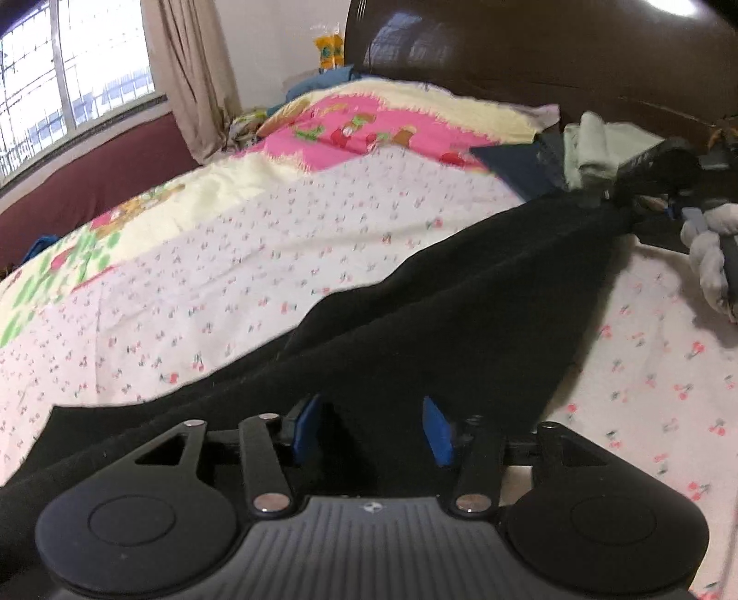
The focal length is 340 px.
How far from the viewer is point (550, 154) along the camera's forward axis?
0.435m

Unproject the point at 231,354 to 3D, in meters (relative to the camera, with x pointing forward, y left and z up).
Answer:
(0.265, 0.114, -0.028)

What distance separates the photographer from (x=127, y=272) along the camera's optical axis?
43.3cm

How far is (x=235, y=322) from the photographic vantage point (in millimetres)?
298

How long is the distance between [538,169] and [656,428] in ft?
1.455

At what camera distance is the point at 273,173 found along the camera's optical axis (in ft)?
2.186

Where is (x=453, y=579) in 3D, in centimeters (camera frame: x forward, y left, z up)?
(4.1, -1.3, -4.0)

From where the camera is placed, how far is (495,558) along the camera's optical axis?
0.044 meters

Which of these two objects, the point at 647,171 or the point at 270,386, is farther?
the point at 647,171

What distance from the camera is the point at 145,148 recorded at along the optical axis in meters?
1.475

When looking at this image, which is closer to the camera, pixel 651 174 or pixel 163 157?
pixel 651 174

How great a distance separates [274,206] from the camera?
1.720 ft

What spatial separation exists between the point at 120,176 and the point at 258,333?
6.366ft

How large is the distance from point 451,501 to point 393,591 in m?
0.025

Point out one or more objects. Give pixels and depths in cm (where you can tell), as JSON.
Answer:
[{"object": "cherry-print sheet", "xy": [231, 277], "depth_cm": 37.5}, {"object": "black pants", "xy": [461, 300]}, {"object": "glossy dark headboard", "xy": [531, 51], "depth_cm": 58.7}, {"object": "folded pale green garment", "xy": [595, 148], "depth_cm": 35.6}]

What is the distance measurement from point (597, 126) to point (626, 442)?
19.81 inches

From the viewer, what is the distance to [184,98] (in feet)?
4.768

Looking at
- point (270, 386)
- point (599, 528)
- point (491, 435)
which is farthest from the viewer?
point (270, 386)
